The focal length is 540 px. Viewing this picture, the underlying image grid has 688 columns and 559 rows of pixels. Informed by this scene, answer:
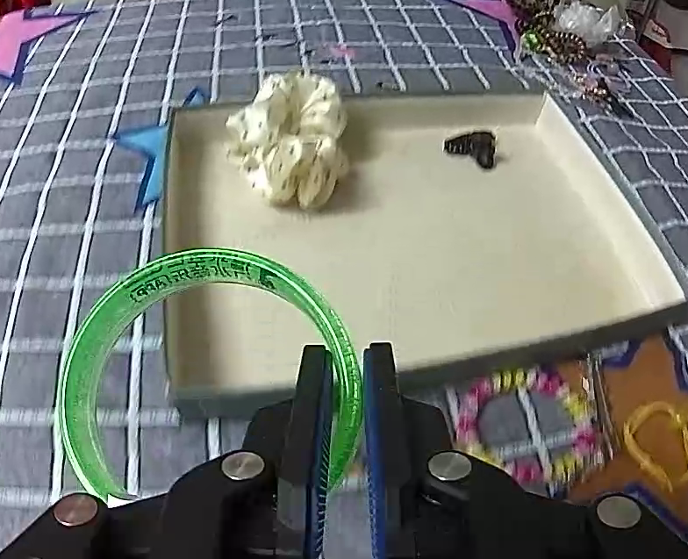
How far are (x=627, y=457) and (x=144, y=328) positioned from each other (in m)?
0.263

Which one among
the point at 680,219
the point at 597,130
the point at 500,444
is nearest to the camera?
the point at 500,444

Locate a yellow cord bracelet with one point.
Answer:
(660, 438)

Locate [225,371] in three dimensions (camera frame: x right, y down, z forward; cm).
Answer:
(-5.8, 4.6, 26.1)

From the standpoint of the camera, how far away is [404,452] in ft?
0.284

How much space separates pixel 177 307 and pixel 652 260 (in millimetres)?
282

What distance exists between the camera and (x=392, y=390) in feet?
0.340

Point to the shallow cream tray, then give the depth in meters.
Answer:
(651, 236), 0.304 meters

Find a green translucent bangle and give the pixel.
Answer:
(133, 315)

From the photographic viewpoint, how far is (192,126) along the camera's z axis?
348mm

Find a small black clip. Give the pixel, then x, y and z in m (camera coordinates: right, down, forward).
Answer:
(473,148), at (0.091, -0.091, 0.366)

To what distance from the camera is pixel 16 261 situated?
0.290 metres

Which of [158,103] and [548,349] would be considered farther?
[158,103]

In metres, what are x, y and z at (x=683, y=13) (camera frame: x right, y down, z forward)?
(1.294, -0.970, 1.571)

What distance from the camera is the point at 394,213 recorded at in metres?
0.334

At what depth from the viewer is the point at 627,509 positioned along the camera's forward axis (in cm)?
6.8

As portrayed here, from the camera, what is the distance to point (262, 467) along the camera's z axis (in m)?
0.083

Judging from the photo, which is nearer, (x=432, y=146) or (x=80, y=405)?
(x=80, y=405)

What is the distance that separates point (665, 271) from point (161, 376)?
0.967 ft

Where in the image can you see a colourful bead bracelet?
[519, 412]

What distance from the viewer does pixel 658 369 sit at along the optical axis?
0.916 ft

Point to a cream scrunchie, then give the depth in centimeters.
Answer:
(296,139), 30.3 centimeters

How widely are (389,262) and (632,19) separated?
65.54 inches
